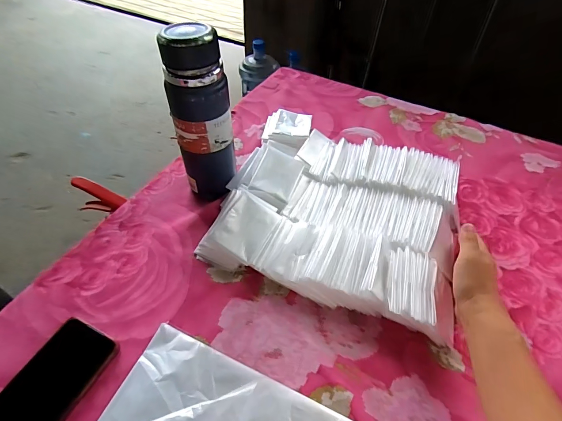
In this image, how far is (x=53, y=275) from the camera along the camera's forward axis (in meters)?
0.43

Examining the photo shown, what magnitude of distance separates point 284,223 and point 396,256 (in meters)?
0.15

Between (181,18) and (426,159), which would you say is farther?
(181,18)

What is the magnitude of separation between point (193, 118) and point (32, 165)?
1389mm

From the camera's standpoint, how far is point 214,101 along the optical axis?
411 mm

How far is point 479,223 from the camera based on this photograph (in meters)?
0.50

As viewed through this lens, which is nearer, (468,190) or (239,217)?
(239,217)

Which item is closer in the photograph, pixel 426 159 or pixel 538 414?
pixel 538 414

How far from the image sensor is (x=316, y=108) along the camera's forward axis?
672 mm

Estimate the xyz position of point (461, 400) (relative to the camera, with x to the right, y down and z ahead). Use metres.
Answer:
(0.191, 0.201, 0.356)

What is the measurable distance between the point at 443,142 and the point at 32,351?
0.68 meters

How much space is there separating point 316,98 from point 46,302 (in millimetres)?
570

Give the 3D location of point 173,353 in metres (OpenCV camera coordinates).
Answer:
(-0.118, 0.158, 0.372)

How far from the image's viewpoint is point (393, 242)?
42.8 cm

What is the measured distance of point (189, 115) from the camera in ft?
1.35

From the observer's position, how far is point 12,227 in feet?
4.10

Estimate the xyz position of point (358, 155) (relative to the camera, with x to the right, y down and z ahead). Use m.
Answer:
(0.119, -0.085, 0.517)

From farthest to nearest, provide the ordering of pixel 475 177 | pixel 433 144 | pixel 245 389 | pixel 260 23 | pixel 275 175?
pixel 260 23 → pixel 433 144 → pixel 475 177 → pixel 275 175 → pixel 245 389

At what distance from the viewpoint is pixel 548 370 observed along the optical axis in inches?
14.85

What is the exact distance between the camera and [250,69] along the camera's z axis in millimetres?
1486

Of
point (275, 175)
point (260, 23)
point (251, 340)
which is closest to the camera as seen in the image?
point (251, 340)

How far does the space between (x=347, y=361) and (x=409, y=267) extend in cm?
13.1

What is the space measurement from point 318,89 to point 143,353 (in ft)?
1.93
